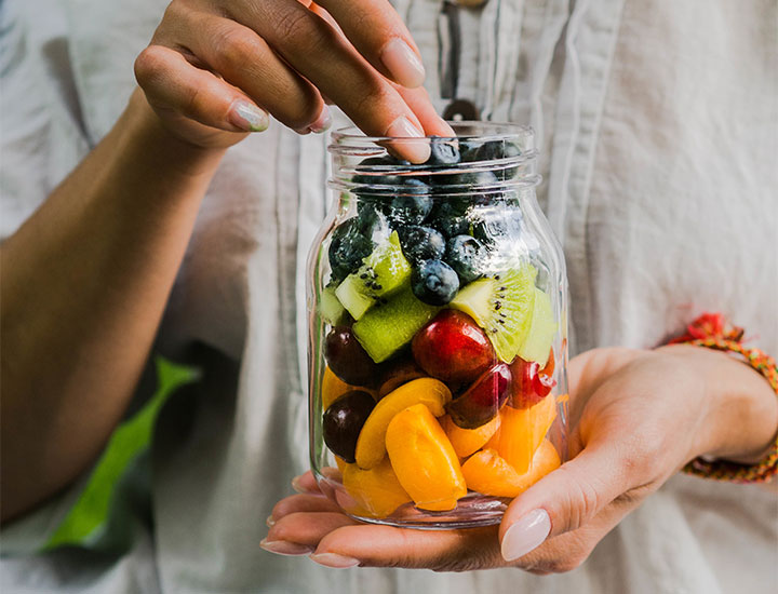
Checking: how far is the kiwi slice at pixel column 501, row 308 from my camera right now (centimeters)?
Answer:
36.3 cm
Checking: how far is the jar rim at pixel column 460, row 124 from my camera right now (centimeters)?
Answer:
42.1 cm
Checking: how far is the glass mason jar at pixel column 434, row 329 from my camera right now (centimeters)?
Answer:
35.2 cm
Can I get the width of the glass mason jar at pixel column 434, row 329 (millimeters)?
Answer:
82 mm
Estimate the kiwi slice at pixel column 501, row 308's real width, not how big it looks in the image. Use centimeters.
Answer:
2.8 cm
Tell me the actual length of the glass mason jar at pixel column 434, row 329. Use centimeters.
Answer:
13.2 cm
